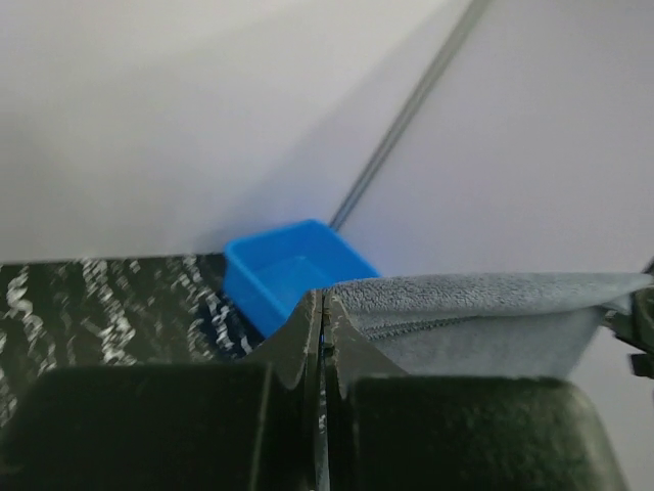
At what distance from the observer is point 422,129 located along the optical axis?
102.5 centimetres

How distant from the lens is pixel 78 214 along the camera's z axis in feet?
2.443

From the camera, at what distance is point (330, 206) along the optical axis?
117.8cm

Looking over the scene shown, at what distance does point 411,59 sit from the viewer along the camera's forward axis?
0.930 meters

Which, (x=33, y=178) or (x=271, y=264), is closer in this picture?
(x=33, y=178)

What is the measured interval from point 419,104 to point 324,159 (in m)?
0.281

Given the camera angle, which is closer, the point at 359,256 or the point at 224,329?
the point at 224,329

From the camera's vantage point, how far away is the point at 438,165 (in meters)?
1.006

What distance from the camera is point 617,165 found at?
2.534 ft

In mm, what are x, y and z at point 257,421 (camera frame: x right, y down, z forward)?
(-7, 16, 38)

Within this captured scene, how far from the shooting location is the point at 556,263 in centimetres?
85.3

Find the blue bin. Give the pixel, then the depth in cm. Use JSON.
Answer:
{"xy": [276, 276], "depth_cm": 108.7}

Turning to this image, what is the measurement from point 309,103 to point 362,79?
13.9cm

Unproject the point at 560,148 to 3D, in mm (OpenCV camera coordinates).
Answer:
(488, -211, 831)

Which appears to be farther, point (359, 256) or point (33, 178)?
point (359, 256)

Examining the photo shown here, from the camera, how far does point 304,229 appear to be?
1138 millimetres

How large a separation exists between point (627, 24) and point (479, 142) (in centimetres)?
33.1

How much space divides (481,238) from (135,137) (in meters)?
0.772
